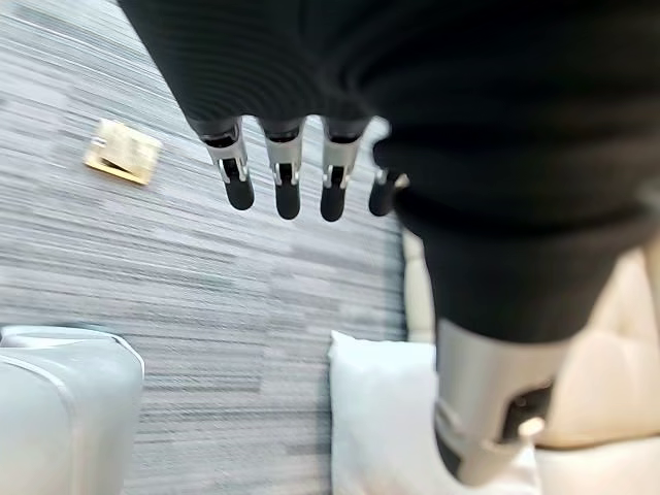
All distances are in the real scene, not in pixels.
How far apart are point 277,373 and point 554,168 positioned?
70.8cm

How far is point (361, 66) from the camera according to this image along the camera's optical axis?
0.060 meters

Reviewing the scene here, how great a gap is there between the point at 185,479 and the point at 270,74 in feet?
2.258

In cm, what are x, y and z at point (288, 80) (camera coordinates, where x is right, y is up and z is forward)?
(-1.2, 4.4, 7.8)

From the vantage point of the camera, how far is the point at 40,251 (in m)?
0.505

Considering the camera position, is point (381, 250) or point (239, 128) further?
point (381, 250)

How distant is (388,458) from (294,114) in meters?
0.659

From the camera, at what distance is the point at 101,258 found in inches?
21.62

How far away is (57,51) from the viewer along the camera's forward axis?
56.2 centimetres

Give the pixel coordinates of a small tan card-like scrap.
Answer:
[123,153]

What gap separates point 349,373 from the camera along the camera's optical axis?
724 millimetres

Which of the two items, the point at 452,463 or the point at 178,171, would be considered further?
the point at 178,171

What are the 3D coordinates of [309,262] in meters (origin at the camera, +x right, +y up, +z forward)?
(-0.067, 0.009, 0.783)

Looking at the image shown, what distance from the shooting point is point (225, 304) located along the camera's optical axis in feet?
2.150

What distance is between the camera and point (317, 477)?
697mm

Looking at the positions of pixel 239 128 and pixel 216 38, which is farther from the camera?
pixel 239 128

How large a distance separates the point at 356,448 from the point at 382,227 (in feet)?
1.870

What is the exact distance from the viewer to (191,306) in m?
0.618
